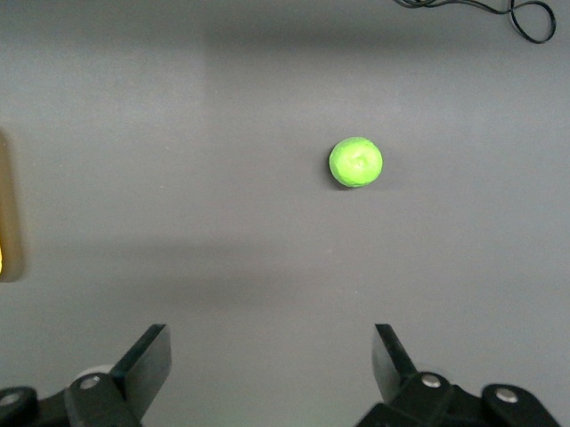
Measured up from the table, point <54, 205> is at 0 mm.
